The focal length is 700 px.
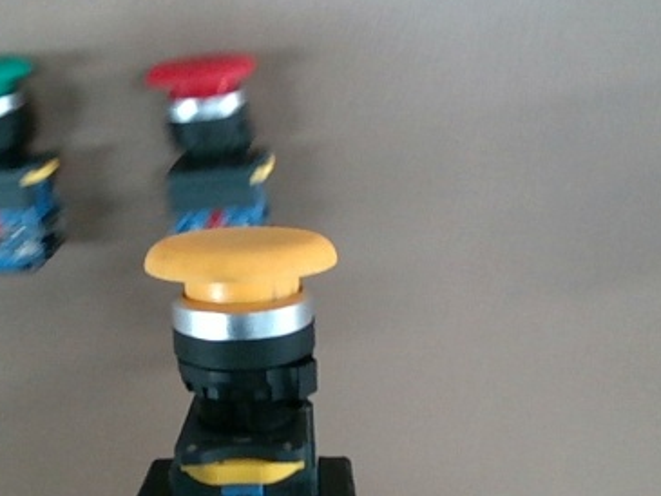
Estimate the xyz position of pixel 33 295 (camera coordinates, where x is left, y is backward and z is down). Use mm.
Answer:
(128, -297, 21)

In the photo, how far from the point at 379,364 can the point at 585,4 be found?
0.546ft

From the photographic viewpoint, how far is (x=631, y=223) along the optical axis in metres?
0.29

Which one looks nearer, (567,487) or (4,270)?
(4,270)

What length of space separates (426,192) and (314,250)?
5.80 inches

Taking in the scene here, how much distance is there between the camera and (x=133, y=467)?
1.071ft

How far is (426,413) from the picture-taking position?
0.32 metres

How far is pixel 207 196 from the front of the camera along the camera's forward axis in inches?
10.03

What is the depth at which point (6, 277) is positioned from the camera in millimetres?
294

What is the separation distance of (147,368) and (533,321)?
0.556ft

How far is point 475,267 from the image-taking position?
29.6 centimetres

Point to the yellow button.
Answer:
[239,346]

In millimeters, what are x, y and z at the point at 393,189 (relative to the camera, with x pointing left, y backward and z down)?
(-25, -284, -24)

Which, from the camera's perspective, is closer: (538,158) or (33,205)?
(33,205)

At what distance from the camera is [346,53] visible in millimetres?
266

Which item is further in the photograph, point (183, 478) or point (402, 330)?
point (402, 330)

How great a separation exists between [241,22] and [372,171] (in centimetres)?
7.6

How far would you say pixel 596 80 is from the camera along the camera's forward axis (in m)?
0.27
